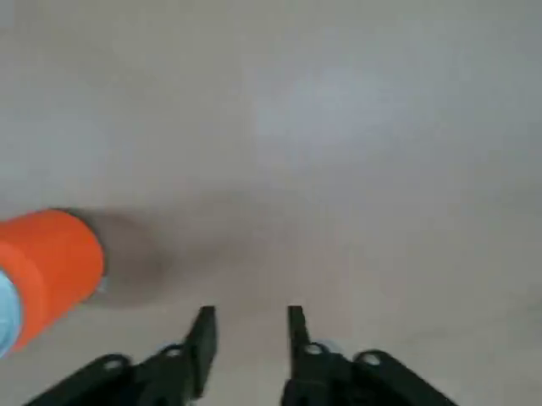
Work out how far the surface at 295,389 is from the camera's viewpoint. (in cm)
It's about 8.2 cm away.

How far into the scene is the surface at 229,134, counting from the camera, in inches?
Somewhere near 21.8 in.

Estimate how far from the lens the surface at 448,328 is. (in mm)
The camera is 612 mm from the surface at 448,328.

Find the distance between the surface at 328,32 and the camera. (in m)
I'd estimate 0.524 m.

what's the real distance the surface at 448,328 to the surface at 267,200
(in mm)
Around 419 mm, point to point.

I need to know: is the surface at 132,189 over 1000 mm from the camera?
No

